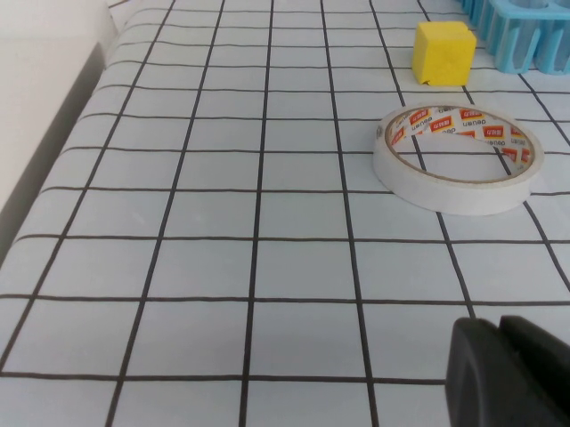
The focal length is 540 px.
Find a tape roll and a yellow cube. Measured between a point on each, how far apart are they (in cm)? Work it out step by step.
Tape roll: pixel (428, 190), depth ≈ 29.7 cm
Yellow cube: pixel (443, 46), depth ≈ 40.2 cm
Gap across the image ≈ 11.8 cm
Depth gap = 40.2 - 29.7 = 10.5 cm
Total distance = √(gap across the image² + depth gap²) = √(11.8² + 10.5²) = 15.8 cm
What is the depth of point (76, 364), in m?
0.223
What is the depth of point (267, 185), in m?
0.320
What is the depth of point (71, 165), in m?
0.334
